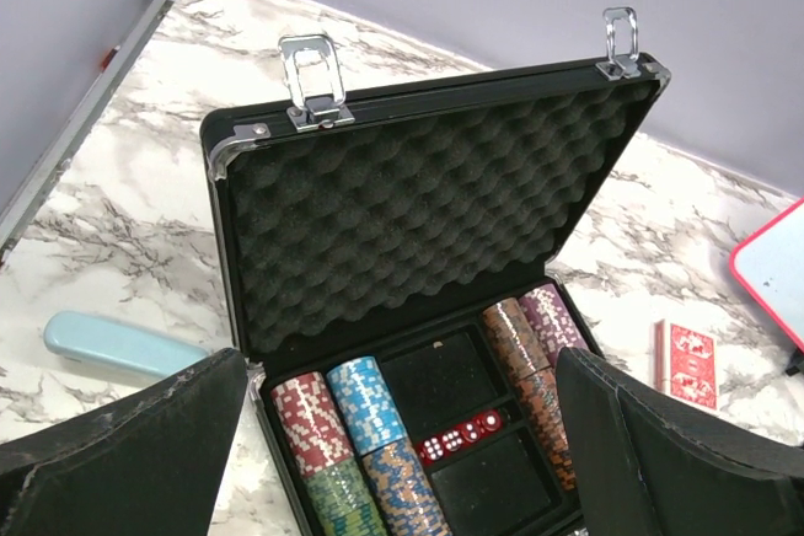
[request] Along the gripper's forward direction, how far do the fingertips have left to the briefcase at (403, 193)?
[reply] 0.178 m
